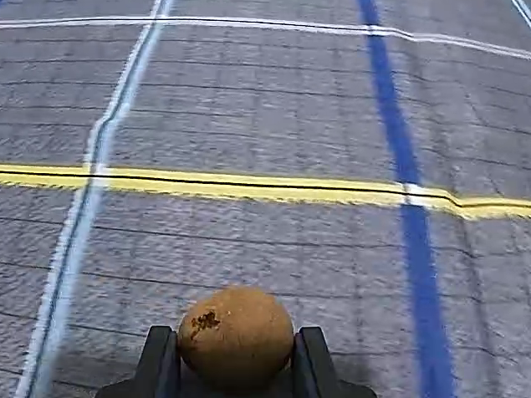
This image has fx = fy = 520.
How far should the jaws open to grab the small brown fruit?
Options: 1.0 inches | 1.4 inches
1.0 inches

